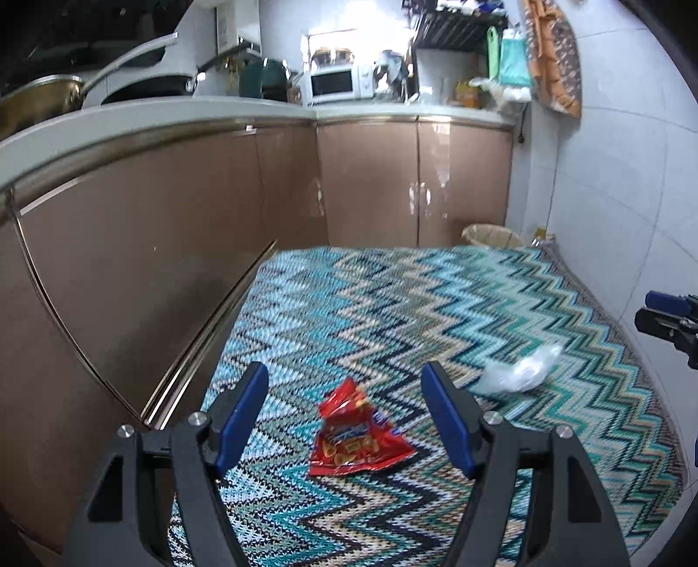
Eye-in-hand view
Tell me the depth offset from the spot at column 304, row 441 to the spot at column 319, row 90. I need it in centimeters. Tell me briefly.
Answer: Estimated 112.1 cm.
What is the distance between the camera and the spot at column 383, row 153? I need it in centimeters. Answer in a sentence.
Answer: That's 106.9 cm.
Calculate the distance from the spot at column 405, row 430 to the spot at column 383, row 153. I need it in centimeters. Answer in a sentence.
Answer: That's roughly 114.2 cm.
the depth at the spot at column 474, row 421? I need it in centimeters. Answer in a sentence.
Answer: Its depth is about 7.0 cm.
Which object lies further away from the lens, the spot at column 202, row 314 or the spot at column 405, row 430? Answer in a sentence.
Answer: The spot at column 202, row 314 is further away.
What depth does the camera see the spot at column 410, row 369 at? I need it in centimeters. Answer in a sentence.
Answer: It's about 27.1 cm away.
